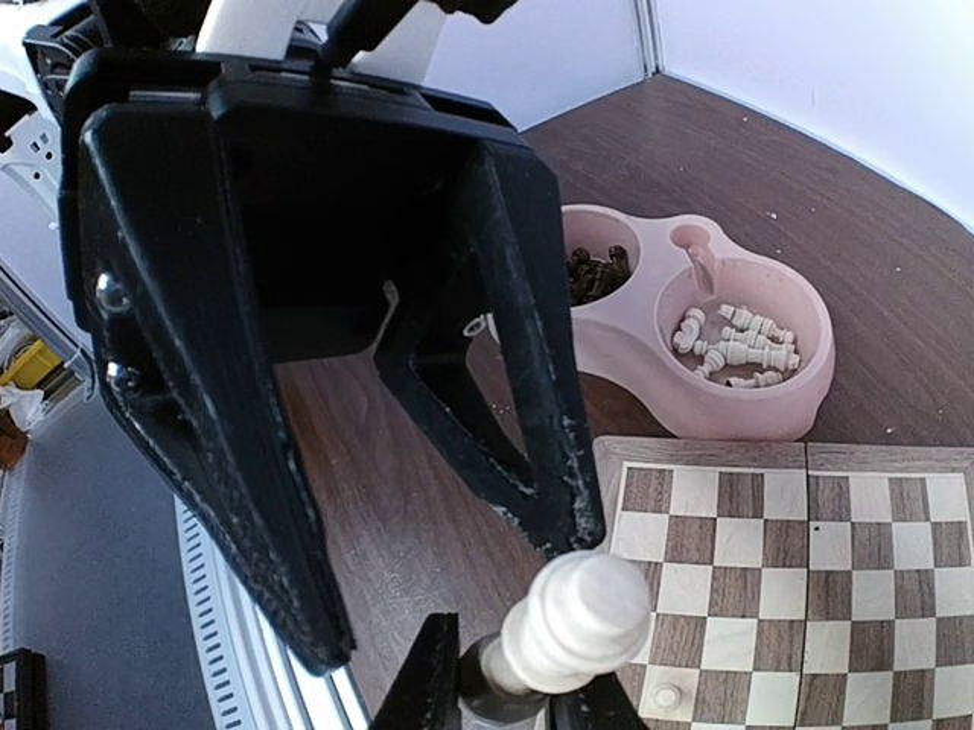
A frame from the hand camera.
| axial distance tip to the pink double bowl @ <685, 265> | 12 inches |
| the chessboard @ <810, 574> left/right of gripper | Right |
| side shift to align with the pink double bowl @ <685, 265> | Right 6 inches |
